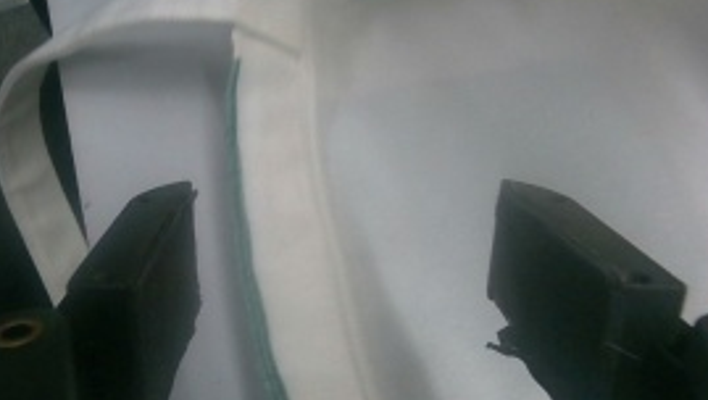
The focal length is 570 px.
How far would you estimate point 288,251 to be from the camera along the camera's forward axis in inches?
6.57

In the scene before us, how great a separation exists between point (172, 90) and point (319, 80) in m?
0.052

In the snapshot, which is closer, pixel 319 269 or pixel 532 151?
pixel 319 269

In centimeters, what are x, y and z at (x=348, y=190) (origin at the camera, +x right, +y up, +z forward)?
(-0.2, 0.3, 18.1)

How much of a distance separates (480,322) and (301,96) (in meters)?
0.090

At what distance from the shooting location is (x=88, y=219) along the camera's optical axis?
17.2 centimetres

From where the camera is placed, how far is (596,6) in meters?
0.215

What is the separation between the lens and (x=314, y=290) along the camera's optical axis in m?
0.164

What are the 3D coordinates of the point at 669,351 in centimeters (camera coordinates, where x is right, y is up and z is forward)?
(3.9, -1.9, 7.6)

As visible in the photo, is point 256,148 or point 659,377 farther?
point 256,148

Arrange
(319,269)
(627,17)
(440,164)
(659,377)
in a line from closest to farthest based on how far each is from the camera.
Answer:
(659,377) < (319,269) < (440,164) < (627,17)

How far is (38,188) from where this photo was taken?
186mm

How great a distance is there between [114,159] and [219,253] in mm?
50

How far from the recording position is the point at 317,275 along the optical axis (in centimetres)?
16.6

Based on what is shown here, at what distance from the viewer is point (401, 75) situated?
0.657ft

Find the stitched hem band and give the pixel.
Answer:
(285, 243)

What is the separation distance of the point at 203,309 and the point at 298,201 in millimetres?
43

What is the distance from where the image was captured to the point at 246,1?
19.4 cm
